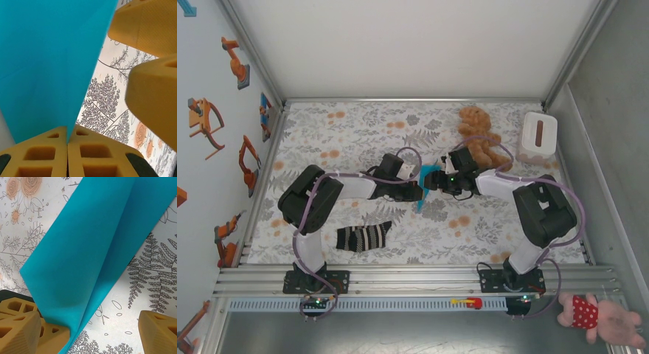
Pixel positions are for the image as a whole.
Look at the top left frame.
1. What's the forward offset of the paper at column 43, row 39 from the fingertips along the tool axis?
0.7 centimeters
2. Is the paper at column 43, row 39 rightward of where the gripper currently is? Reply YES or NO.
NO
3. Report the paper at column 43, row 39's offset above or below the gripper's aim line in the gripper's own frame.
Up: 4.8 centimeters
